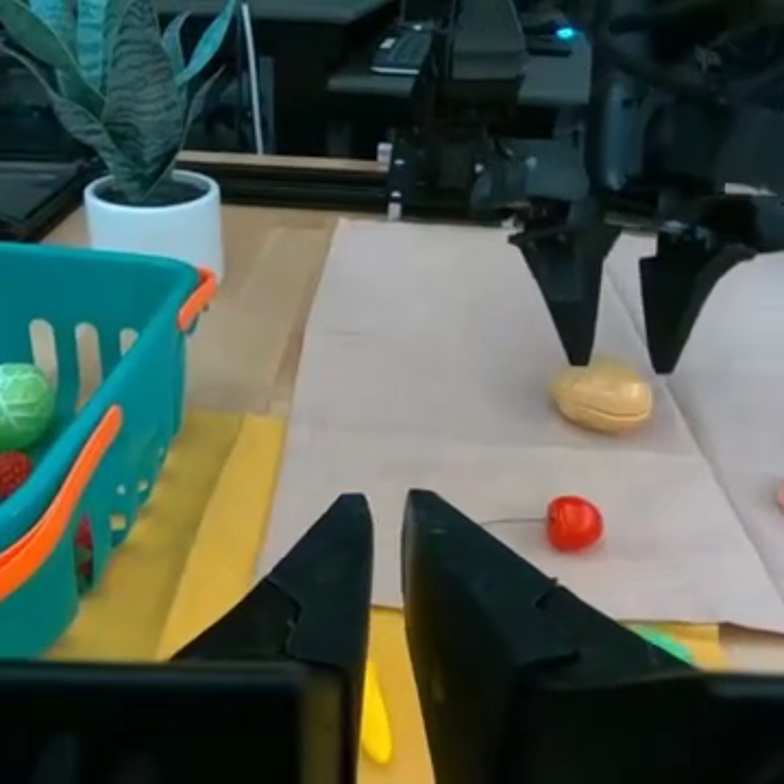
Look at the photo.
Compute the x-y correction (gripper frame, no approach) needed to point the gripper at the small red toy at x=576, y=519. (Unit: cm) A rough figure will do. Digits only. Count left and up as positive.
(-11, -10)
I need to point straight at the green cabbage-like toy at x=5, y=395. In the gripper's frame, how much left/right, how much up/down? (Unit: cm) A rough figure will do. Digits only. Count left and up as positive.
(+17, -6)
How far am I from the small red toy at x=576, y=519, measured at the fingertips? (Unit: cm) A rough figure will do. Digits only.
24
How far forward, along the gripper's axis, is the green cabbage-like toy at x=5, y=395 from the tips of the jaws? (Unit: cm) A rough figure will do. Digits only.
23
